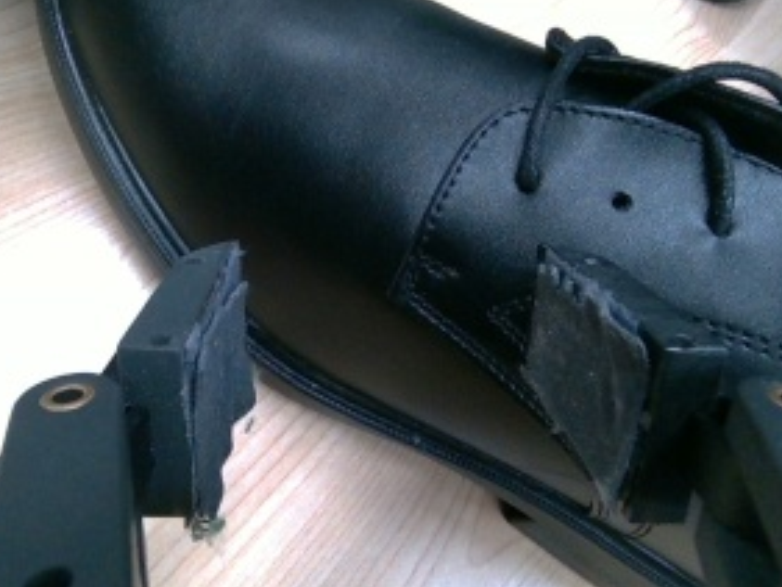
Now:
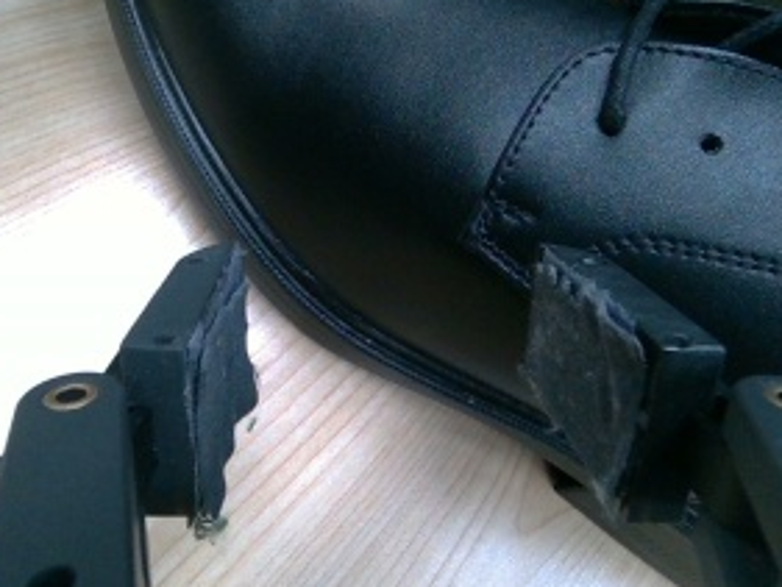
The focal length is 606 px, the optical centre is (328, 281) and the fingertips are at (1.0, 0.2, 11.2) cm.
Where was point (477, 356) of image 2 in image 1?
[417, 401]
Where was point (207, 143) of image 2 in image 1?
[148, 196]
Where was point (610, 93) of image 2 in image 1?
[525, 153]
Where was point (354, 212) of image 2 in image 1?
[292, 263]
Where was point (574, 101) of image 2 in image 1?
[493, 160]
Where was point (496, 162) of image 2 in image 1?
[421, 219]
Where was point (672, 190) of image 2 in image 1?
[585, 246]
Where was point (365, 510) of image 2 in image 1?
[318, 549]
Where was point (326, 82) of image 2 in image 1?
[259, 139]
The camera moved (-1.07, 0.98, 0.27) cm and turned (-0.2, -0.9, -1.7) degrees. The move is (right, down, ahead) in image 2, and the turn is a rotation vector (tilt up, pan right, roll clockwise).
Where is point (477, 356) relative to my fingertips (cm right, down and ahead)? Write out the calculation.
Match in image 1: (417, 401)
Lens distortion: small
With the camera's turn undone = (417, 401) rotated by (0.2, 0.9, 1.7) degrees = (423, 402)
Shift in x = 423 − 477 = -54 px
Pixels from centre = 423 − 328 = 95 px
Depth = (focal length × move right − pixels from centre × move ahead) / shift = (606 × (-1.07) − 95 × 0.27) / (-54) = (-648.42 − 25.65) / (-54) = -674.07 / (-54) = 12.5 cm
Right of the camera = (x − centre x) × depth / focal length = (477 − 328) × 12.5 / 606 = 3.1 cm
Down from the camera = (y − centre y) × depth / focal length = (356 − 281) × 12.5 / 606 = 1.5 cm
Offset = (right, down, depth) − fingertips = (3.1, 1.5, 12.5) − (1.0, 0.2, 11.2) = (2.1, 1.3, 1.3) cm
Between the fingers? maybe
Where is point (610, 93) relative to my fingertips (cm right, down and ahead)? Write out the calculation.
Match in image 1: (525, 153)
Lens distortion: small
With the camera's turn undone = (525, 153) rotated by (0.2, 0.9, 1.7) degrees = (540, 156)
Shift in x = 540 − 610 = -70 px
Pixels from centre = 540 − 328 = 212 px
Depth = (focal length × move right − pixels from centre × move ahead) / shift = (606 × (-1.07) − 212 × 0.27) / (-70) = (-648.42 − 57.24) / (-70) = -705.66 / (-70) = 10.1 cm
Right of the camera = (x − centre x) × depth / focal length = (610 − 328) × 10.1 / 606 = 4.7 cm
Down from the camera = (y − centre y) × depth / focal length = (93 − 281) × 10.1 / 606 = -3.1 cm
Offset = (right, down, depth) − fingertips = (4.7, -3.1, 10.1) − (1.0, 0.2, 11.2) = (3.7, -3.3, -1.1) cm
Between the fingers? no
